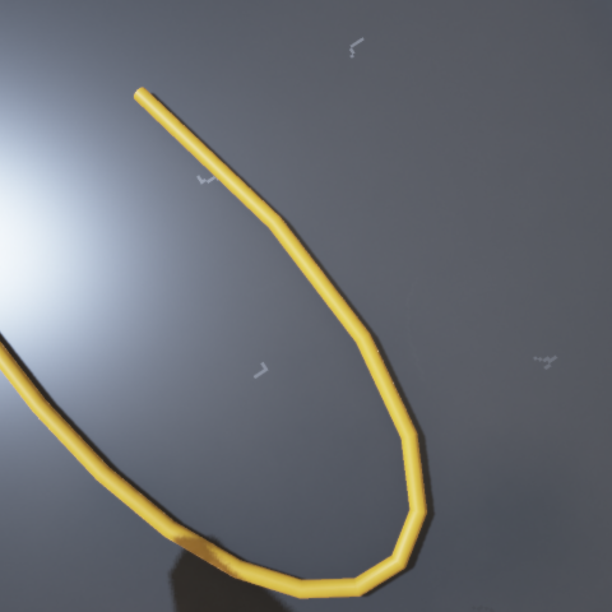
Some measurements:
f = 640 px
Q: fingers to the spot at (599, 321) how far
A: 7.8 centimeters
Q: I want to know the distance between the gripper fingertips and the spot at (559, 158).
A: 9.3 centimeters
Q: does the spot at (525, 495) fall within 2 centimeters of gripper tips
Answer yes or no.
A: No
